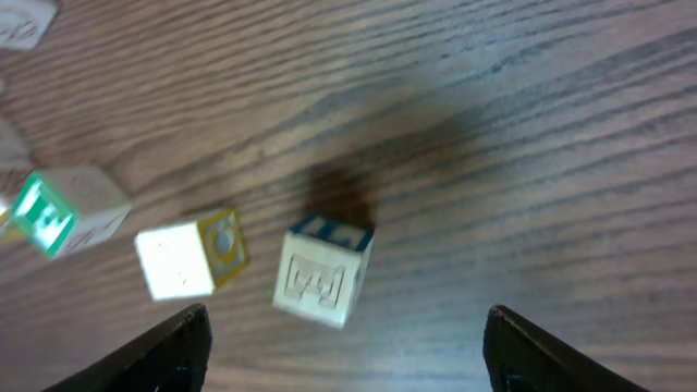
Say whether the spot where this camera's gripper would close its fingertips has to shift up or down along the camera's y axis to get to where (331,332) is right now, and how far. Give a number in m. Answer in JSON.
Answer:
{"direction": "down", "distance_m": 0.030}

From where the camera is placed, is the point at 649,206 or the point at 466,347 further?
the point at 466,347

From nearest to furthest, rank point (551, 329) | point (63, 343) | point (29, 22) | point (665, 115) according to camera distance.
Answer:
point (665, 115) → point (551, 329) → point (29, 22) → point (63, 343)

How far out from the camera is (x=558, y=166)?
13.1 centimetres

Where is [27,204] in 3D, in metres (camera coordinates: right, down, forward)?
(-0.140, 0.004, 0.155)

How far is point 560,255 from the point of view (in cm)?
13.7

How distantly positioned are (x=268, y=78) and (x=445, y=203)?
0.299 feet

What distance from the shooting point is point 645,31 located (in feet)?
0.386

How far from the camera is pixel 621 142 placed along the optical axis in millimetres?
125

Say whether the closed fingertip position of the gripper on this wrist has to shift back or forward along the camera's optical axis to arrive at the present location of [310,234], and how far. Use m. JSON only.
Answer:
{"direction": "forward", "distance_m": 0.037}

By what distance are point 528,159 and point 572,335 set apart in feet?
0.244

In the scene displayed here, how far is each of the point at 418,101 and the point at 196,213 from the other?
0.116 metres

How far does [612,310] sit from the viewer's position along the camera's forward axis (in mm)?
136

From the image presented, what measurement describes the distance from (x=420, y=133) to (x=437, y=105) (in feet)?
0.041

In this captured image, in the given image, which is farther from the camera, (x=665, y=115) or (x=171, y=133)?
(x=171, y=133)

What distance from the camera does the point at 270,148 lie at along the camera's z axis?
0.513 feet

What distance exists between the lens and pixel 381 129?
0.472 feet

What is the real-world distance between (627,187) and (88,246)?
0.833 ft

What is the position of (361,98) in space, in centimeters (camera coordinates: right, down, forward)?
(0.6, -3.9, 14.3)

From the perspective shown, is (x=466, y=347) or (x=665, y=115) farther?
(x=466, y=347)

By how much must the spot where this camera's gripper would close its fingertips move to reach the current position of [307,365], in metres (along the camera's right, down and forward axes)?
(-0.018, 0.049, 0.078)

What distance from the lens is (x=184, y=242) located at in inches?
5.51

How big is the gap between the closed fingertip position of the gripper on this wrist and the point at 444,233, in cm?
6.8

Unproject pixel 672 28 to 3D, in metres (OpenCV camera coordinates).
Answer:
(0.108, -0.055, 0.116)

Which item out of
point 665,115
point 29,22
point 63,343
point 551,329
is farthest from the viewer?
point 63,343

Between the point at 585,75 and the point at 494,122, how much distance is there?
0.109 feet

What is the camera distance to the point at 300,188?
15.7cm
